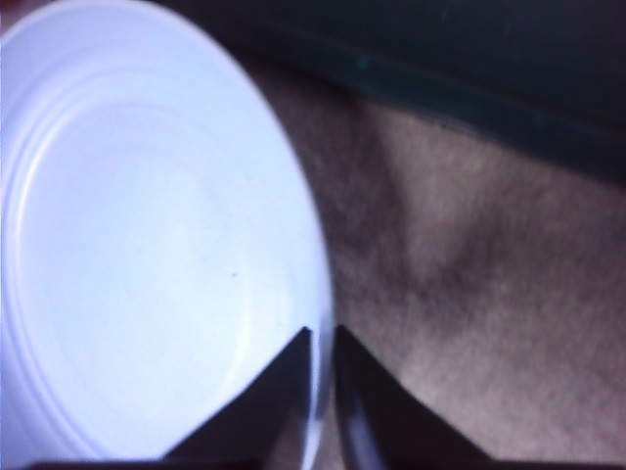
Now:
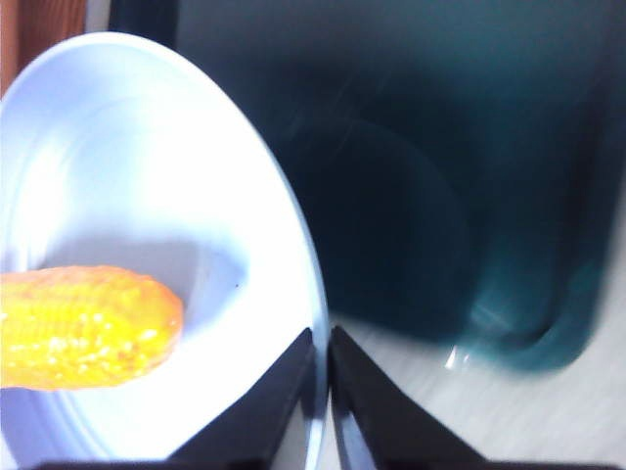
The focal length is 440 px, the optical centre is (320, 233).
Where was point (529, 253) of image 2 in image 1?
out of view
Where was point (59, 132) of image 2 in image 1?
out of view
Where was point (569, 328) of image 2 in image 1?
out of view
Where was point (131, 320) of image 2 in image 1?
out of view
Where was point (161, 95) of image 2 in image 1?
out of view
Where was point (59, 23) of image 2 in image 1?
out of view
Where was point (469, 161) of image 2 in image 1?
out of view
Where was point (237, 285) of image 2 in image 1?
moved
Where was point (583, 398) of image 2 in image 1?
out of view
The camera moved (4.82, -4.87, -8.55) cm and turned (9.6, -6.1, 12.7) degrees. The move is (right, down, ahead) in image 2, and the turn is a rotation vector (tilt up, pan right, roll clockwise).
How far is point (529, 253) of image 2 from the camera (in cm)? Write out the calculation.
Same point in image 1: out of view, so can't triangulate
Estimated depth ≈ 15.7 cm
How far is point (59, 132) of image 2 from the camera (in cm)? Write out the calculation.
Same point in image 1: out of view, so can't triangulate
Estimated depth ≈ 18.7 cm
